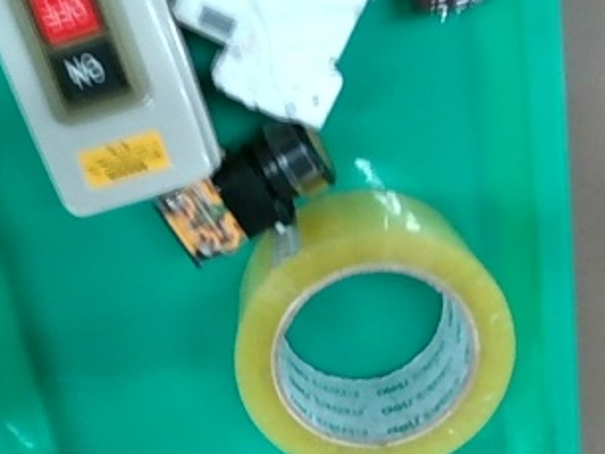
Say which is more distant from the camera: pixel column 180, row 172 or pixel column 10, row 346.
pixel column 10, row 346

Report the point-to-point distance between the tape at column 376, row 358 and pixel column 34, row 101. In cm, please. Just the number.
19.3

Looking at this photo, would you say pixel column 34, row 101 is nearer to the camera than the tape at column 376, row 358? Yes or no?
Yes

